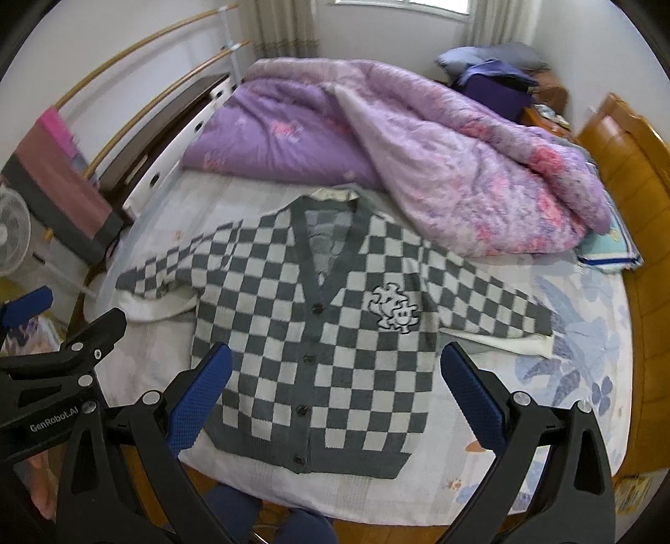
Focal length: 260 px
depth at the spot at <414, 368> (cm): 51
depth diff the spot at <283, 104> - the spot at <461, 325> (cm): 32
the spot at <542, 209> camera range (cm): 56
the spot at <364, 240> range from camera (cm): 64
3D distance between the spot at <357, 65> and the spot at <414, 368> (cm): 127
